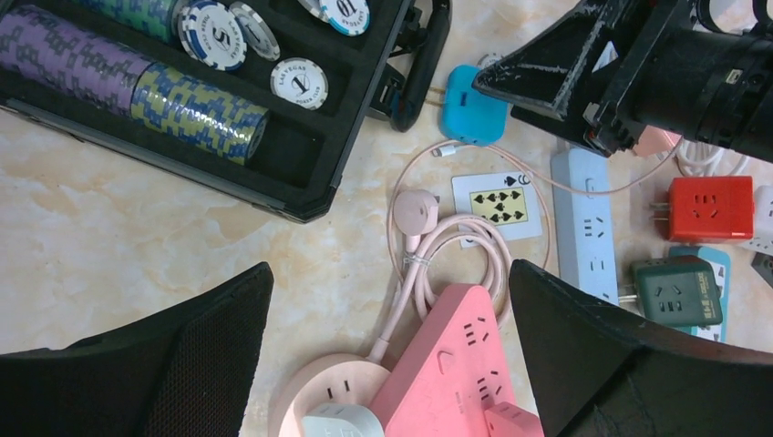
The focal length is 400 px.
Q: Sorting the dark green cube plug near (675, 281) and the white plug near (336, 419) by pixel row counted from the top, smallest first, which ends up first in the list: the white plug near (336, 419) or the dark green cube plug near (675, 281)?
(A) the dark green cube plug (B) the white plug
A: A
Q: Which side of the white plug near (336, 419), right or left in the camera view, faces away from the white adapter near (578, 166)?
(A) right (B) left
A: B
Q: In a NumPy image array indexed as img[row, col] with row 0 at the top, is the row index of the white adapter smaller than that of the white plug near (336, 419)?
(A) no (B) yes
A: B
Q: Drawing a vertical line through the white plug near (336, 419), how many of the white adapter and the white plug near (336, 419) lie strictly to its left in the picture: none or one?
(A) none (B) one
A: A
